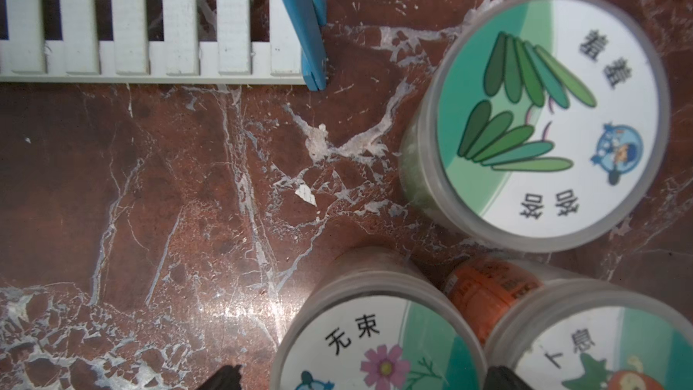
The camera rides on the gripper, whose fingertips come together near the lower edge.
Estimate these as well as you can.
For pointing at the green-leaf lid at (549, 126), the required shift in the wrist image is up.
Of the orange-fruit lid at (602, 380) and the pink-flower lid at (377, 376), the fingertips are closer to the pink-flower lid.
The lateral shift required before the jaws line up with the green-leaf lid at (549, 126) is 6cm right.
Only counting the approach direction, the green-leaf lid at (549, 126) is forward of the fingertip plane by 3cm.
